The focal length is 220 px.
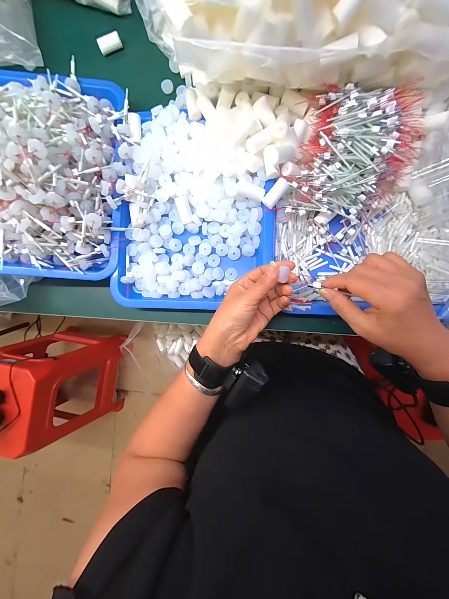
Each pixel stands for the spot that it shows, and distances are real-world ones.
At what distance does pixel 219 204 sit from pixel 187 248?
8.8cm

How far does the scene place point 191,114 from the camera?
0.34m

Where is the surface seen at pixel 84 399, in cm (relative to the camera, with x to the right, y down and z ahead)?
(-76.3, 54.4, 117.9)

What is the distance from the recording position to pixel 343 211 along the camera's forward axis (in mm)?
316

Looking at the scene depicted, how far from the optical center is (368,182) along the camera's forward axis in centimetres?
29.1

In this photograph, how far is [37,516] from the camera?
49.23 inches

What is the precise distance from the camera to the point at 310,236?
0.35m

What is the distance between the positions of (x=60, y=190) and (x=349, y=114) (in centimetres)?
40.1

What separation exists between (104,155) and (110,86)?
11.8cm

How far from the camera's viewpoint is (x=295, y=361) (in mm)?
435

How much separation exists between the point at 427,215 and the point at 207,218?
32.0 cm

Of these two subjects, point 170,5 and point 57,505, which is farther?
point 57,505

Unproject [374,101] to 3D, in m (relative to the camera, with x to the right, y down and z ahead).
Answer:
(0.186, -0.246, 0.268)

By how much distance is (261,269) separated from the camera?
288mm

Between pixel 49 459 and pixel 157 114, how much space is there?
179.9 cm

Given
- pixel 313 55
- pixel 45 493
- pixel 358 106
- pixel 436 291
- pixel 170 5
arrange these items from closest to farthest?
pixel 170 5 < pixel 313 55 < pixel 358 106 < pixel 436 291 < pixel 45 493

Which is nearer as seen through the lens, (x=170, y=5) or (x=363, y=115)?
(x=170, y=5)

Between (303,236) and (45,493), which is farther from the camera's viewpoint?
(45,493)

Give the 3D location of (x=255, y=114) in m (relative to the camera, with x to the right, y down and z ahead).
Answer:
(0.044, -0.260, 0.304)

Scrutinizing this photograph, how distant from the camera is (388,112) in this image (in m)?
0.27

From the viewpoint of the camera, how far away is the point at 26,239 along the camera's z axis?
0.31m

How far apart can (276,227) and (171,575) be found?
15.34 inches

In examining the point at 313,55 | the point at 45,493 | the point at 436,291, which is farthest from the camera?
the point at 45,493
